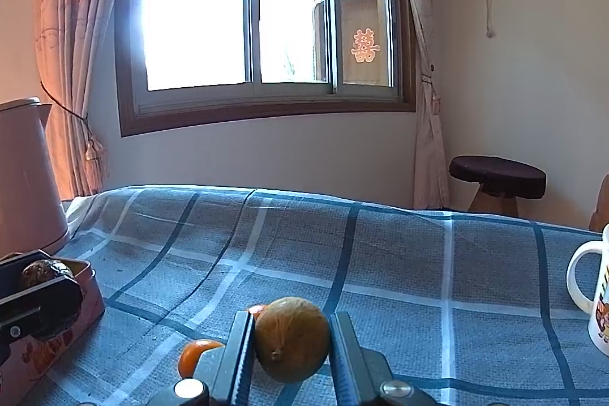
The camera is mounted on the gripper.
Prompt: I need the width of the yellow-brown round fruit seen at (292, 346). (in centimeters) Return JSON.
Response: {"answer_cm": 2.4}

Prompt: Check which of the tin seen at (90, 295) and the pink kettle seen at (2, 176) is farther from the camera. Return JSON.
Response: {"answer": "pink kettle"}

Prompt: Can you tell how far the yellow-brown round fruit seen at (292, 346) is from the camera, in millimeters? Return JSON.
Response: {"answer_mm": 104}

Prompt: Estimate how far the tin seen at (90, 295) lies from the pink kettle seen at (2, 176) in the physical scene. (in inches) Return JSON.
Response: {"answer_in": 10.5}

